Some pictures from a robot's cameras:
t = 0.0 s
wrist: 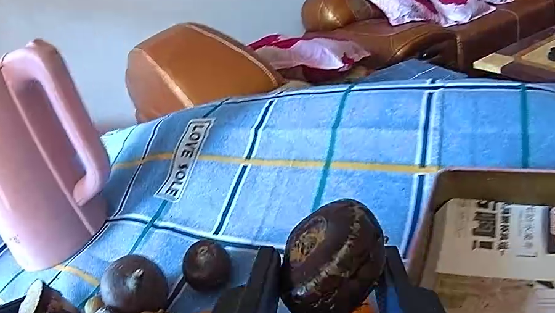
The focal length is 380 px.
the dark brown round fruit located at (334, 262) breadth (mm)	37
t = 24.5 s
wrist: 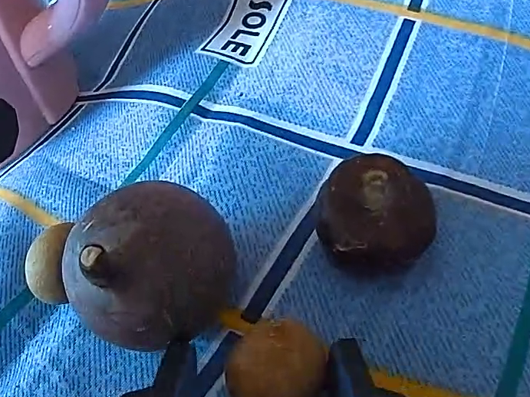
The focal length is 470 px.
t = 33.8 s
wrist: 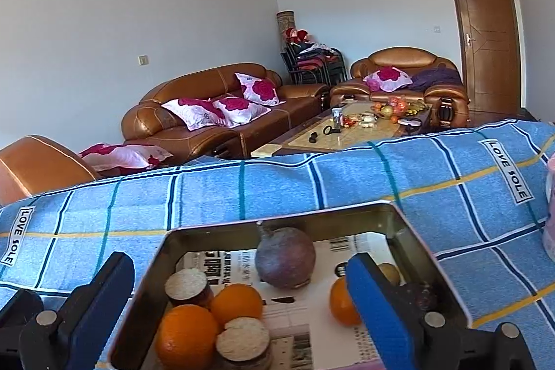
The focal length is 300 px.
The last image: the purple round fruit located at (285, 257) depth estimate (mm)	209
